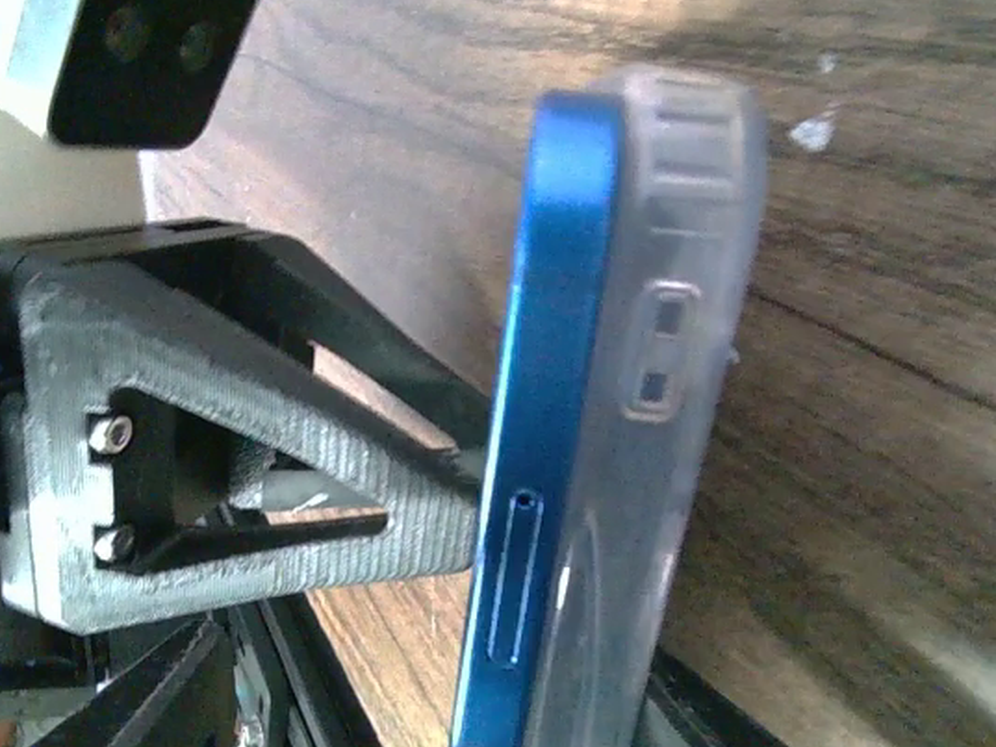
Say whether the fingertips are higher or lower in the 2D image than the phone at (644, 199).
lower

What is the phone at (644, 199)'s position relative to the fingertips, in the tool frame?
right 2.1 centimeters / up 6.1 centimeters / back 0.4 centimeters

